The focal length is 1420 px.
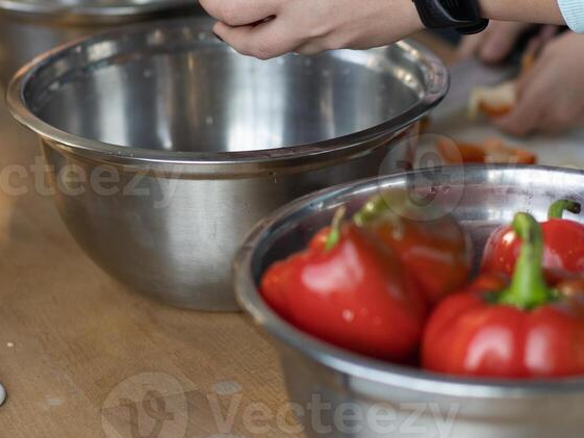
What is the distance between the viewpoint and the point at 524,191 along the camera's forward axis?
3.32 feet

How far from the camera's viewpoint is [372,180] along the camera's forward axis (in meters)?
0.99

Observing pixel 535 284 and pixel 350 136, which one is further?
pixel 350 136

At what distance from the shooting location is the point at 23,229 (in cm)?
129

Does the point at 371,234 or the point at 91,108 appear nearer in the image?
the point at 371,234

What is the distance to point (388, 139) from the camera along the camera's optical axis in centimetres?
111

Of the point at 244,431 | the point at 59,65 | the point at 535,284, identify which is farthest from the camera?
the point at 59,65

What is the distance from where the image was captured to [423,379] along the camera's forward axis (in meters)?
0.76

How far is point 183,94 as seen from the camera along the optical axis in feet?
4.39

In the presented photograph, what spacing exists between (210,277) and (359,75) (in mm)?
294

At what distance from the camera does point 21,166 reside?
142 cm

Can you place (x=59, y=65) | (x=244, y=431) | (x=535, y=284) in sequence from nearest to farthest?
(x=535, y=284) → (x=244, y=431) → (x=59, y=65)

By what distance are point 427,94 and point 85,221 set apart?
30 centimetres

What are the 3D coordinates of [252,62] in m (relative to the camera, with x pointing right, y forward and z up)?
(-0.04, 1.33, 0.15)

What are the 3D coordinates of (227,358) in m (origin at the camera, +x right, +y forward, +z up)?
(-0.05, 1.08, -0.11)

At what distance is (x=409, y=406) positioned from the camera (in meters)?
0.78

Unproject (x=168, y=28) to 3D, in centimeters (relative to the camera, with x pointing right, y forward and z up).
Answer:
(-12, 132, 18)

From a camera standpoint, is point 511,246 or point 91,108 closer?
point 511,246

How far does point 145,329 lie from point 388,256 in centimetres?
33

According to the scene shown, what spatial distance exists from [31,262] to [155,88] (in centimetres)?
21

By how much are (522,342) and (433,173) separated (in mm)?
252

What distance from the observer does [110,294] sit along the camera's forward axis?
118 centimetres

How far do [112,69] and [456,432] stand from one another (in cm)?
63
